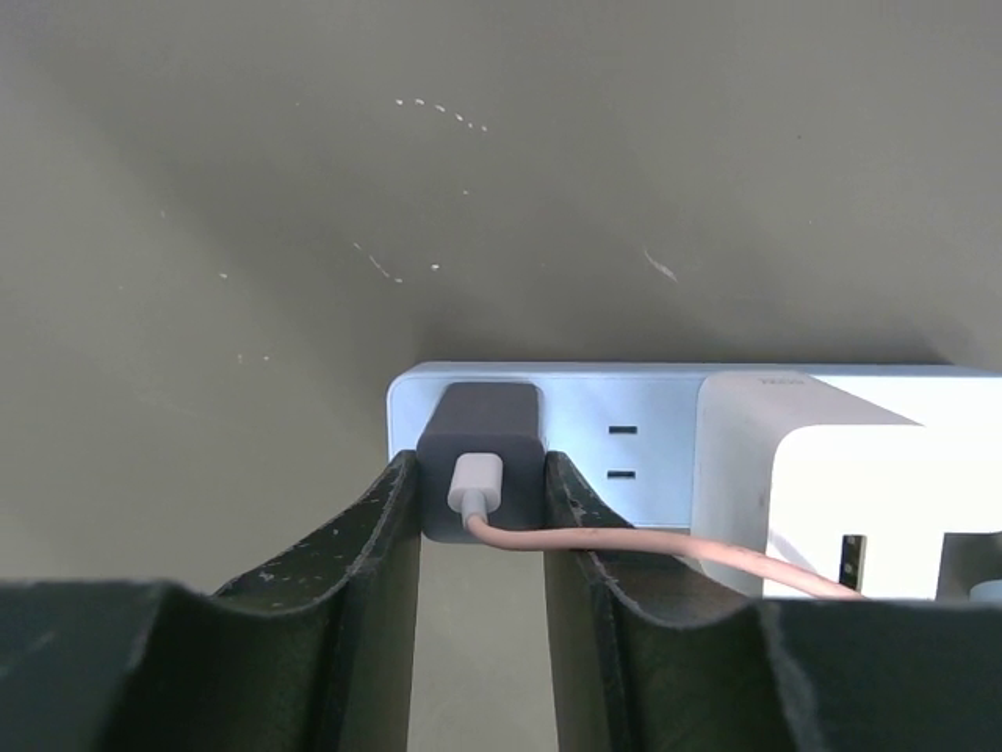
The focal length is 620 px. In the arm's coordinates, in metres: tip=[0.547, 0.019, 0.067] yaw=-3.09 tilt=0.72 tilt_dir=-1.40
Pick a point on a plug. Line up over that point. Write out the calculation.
Plug: at (482, 415)
Going straight down, the gripper lands at: (485, 464)
Gap right in the image ≈ 0.000 m
Gap up in the image ≈ 0.013 m
Image right, in the arm's axes = (cos(yaw), sin(yaw)) = (cos(-3.09), sin(-3.09)) = (-0.999, -0.052)
Image up, in the arm's axes = (-sin(yaw), cos(yaw)) = (0.052, -0.999)
Move = gap right × image right + gap up × image up = 0.000 × (-0.999, -0.052) + 0.013 × (0.052, -0.999) = (0.001, -0.013) m
Goal = tip + move = (0.547, 0.019) + (0.001, -0.013) = (0.548, 0.006) m
Length of the move = √(0.001² + (-0.013)²) = 0.013 m
Lined up before the move (within 0.02 m)? 0.013 < 0.02, so yes
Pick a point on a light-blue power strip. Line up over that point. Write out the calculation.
Light-blue power strip: at (627, 408)
Going straight down, the gripper lands at: (485, 464)
Gap right in the image ≈ 0.036 m
Gap up in the image ≈ 0.010 m
Image right, in the arm's axes = (cos(yaw), sin(yaw)) = (cos(-3.09), sin(-3.09)) = (-0.999, -0.052)
Image up, in the arm's axes = (-sin(yaw), cos(yaw)) = (0.052, -0.999)
Move = gap right × image right + gap up × image up = 0.036 × (-0.999, -0.052) + 0.010 × (0.052, -0.999) = (-0.035, -0.012) m
Goal = tip + move = (0.547, 0.019) + (-0.035, -0.012) = (0.512, 0.007) m
Length of the move = √((-0.035)² + (-0.012)²) = 0.037 m
Lined up before the move (within 0.02 m)? 0.037 ≥ 0.02, so no
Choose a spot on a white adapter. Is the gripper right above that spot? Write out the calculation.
White adapter: at (813, 486)
Going straight down, the gripper lands at: (485, 464)
Gap right in the image ≈ 0.064 m
Gap up in the image ≈ 0.007 m, ignoring height (the point only appears below the landing spot because of the viewpoint)
Image right, in the arm's axes = (cos(yaw), sin(yaw)) = (cos(-3.09), sin(-3.09)) = (-0.999, -0.052)
Image up, in the arm's axes = (-sin(yaw), cos(yaw)) = (0.052, -0.999)
Move = gap right × image right + gap up × image up = 0.064 × (-0.999, -0.052) + 0.007 × (0.052, -0.999) = (-0.064, -0.010) m
Goal = tip + move = (0.547, 0.019) + (-0.064, -0.010) = (0.483, 0.009) m
Length of the move = √((-0.064)² + (-0.010)²) = 0.065 m
Lined up (within 0.02 m)? 0.065 ≥ 0.02, so no
